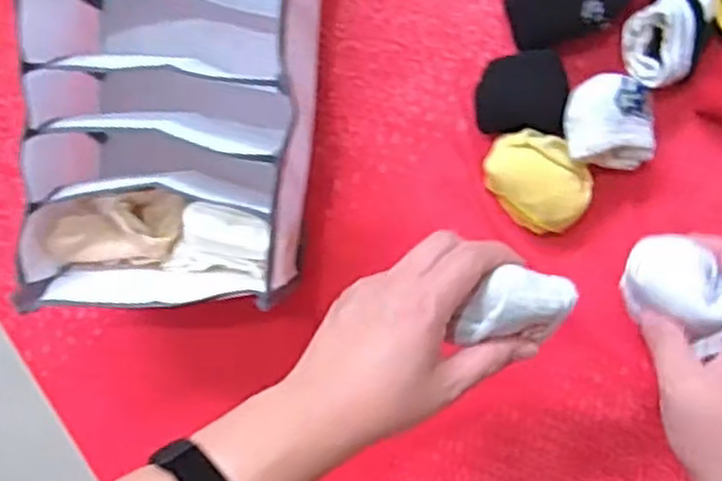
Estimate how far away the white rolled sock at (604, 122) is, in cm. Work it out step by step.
Edge pixels: (609, 73), (609, 170)
Physical size ≈ 7.1 cm
Size in the image = 170 − 73 = 97 px
Focal length ≈ 780 px
Depth = focal length × physical size ÷ size in the image = 780 × 7.1 ÷ 97 = 57.1 cm
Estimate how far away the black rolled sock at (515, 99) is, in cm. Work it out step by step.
Edge pixels: (474, 94), (568, 94)
Physical size ≈ 7.0 cm
Size in the image = 568 − 474 = 94 px
Depth = focal length × physical size ÷ size in the image = 780 × 7.0 ÷ 94 = 58.1 cm
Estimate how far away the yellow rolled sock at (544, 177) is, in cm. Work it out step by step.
Edge pixels: (484, 183), (593, 183)
Physical size ≈ 8.2 cm
Size in the image = 593 − 484 = 109 px
Depth = focal length × physical size ÷ size in the image = 780 × 8.2 ÷ 109 = 58.7 cm
